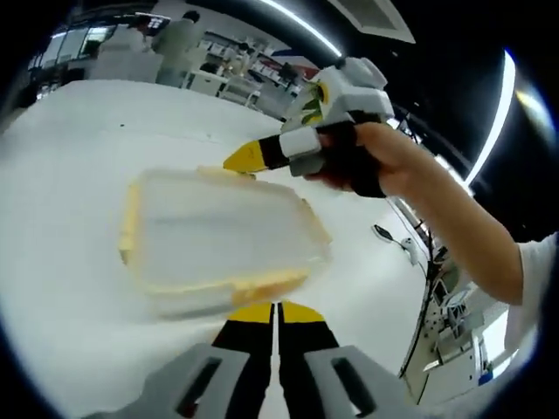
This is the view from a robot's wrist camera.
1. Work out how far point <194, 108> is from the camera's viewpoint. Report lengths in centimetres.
46.7 cm
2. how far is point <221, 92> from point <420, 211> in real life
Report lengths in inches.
122.8 in
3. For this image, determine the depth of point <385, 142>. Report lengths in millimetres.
120 mm
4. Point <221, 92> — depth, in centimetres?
233.6 cm
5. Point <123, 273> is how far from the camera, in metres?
0.112 m
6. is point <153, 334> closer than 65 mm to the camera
no
